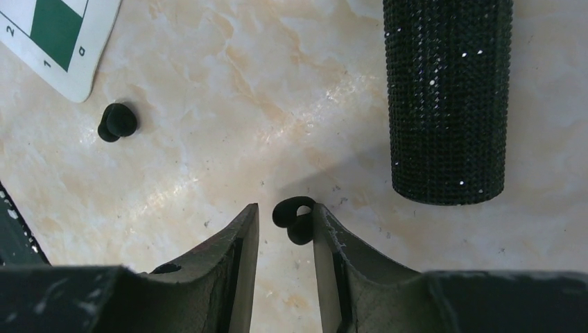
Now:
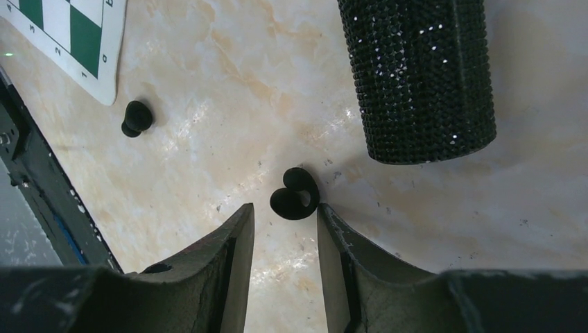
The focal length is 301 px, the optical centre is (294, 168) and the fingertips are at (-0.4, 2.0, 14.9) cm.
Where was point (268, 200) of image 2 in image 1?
[268, 216]
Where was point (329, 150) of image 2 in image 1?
[339, 177]
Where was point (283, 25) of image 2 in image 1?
[309, 56]
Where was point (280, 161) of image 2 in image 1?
[286, 183]
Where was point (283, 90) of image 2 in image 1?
[298, 117]
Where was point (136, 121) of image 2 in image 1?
[120, 126]
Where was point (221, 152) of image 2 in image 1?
[219, 168]
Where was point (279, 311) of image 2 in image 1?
[261, 328]
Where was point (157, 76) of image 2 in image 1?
[151, 81]
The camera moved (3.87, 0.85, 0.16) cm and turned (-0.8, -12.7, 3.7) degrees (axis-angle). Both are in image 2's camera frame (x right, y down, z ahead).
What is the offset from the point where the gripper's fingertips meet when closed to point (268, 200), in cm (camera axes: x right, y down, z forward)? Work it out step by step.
Same point in image 1: (268, 216)
Lens distortion: small
Without the rotation = (268, 216) rotated by (0.8, 12.7, -3.7) degrees = (338, 211)
Shift in x = 338 - 268 = 70 px
Pixels from centre = 338 - 294 = 44 px
Depth = (focal length × move right - pixels from centre × move ahead) / shift = (301 × 3.87 - 44 × 0.16) / 70 = (1164.87 - 7.04) / 70 = 1157.83 / 70 = 16.5 cm
Right of the camera = (x - centre x) × depth / focal length = (268 - 294) × 16.5 / 301 = -1.4 cm
Down from the camera = (y - centre y) × depth / focal length = (200 - 168) × 16.5 / 301 = 1.8 cm
Offset = (right, down, depth) - fingertips = (-1.4, 1.8, 16.5) - (-0.4, 2.0, 14.9) = (-1.0, -0.2, 1.6) cm
Between the fingers? maybe
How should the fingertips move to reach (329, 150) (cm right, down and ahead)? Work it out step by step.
Same point in image 1: (339, 177)
Lens distortion: small
Without the rotation = (339, 177) rotated by (0.8, 12.7, -3.7) degrees = (411, 168)
Shift in x = 411 - 329 = 82 px
Pixels from centre = 411 - 294 = 117 px
Depth = (focal length × move right - pixels from centre × move ahead) / shift = (301 × 3.87 - 117 × 0.16) / 82 = (1164.87 - 18.72) / 82 = 1146.15 / 82 = 14.0 cm
Right of the camera = (x - centre x) × depth / focal length = (329 - 294) × 14.0 / 301 = 1.6 cm
Down from the camera = (y - centre y) × depth / focal length = (150 - 168) × 14.0 / 301 = -0.8 cm
Offset = (right, down, depth) - fingertips = (1.6, -0.8, 14.0) - (-0.4, 2.0, 14.9) = (2.0, -2.8, -0.9) cm
Between the fingers? no
